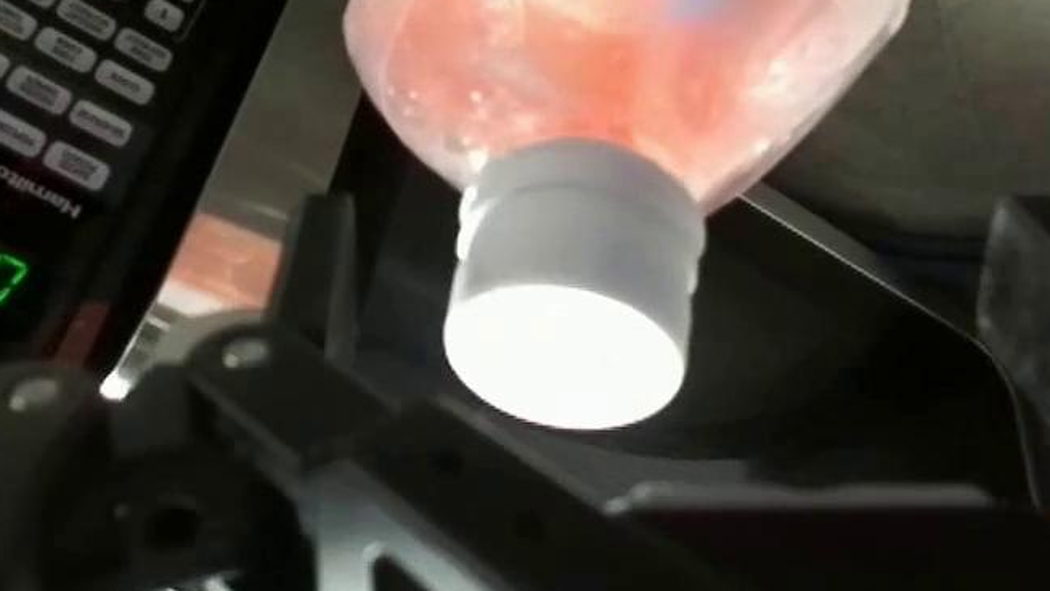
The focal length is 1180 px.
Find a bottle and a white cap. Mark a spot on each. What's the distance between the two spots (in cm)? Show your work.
Bottle: at (626, 5), depth ≈ 16.4 cm
White cap: at (577, 214), depth ≈ 15.0 cm
Difference in the image plane ≈ 2.9 cm
Depth difference = 16.4 − 15.0 = 1.4 cm
Total distance = √(difference in the image plane² + depth difference²) = √(2.9² + 1.4²) = 3.2 cm
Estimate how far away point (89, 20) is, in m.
0.352
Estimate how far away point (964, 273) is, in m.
0.549
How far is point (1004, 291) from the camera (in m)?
0.156
